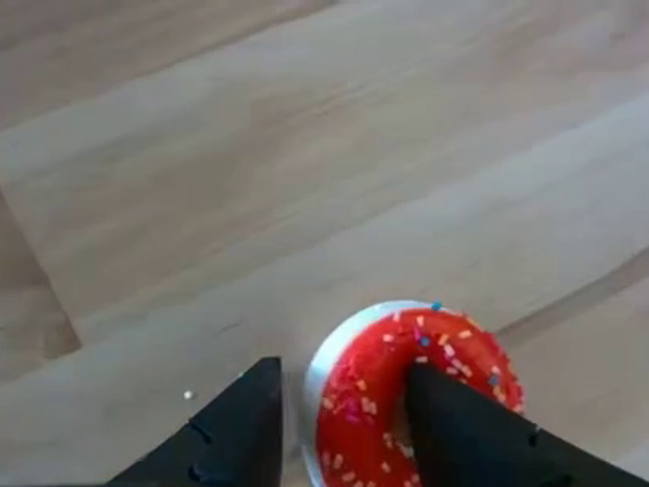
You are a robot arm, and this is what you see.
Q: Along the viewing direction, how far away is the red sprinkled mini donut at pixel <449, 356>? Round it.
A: 4 inches.
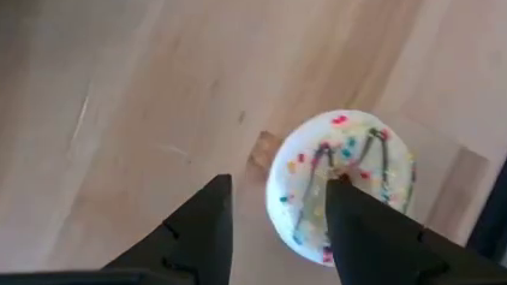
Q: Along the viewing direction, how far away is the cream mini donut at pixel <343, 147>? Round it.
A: 4 inches.
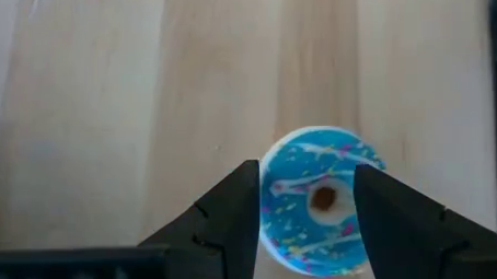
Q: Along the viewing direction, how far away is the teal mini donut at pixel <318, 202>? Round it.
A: 4 inches.
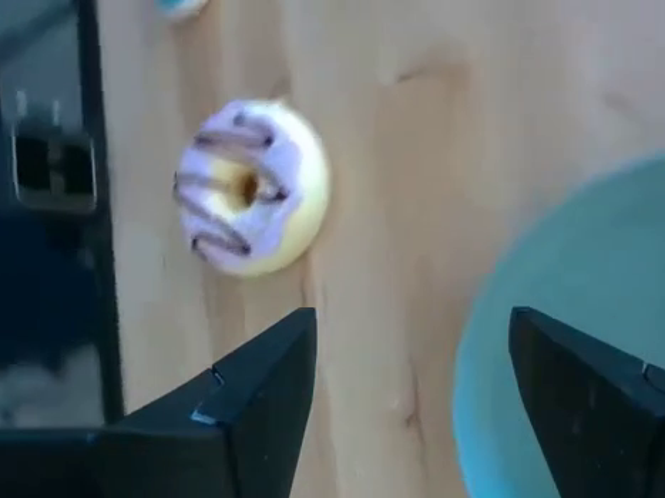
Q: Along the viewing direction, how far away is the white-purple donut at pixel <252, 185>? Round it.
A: 9 inches.
